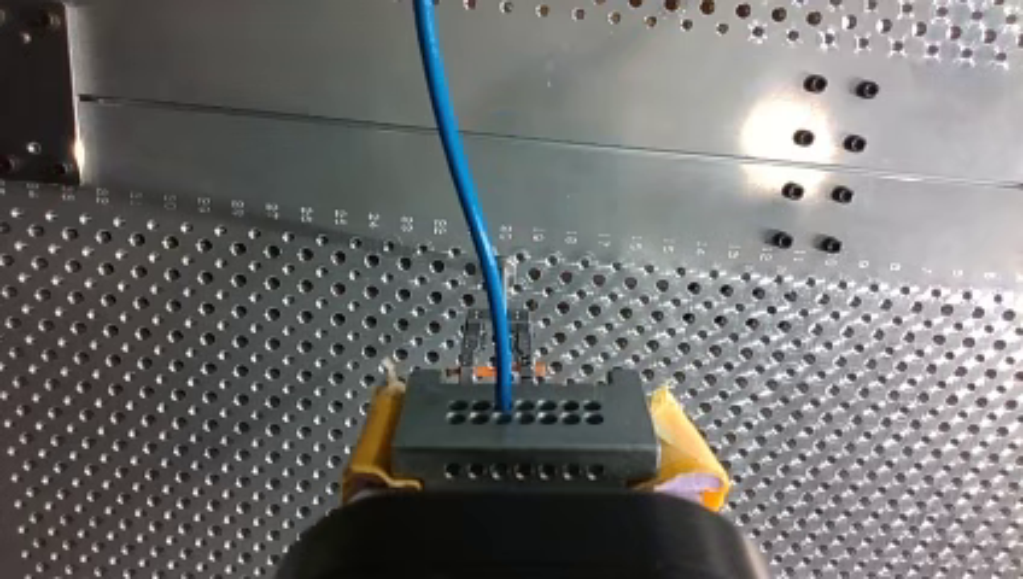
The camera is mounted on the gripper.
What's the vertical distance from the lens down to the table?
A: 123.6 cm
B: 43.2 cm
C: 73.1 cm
B: 43.2 cm
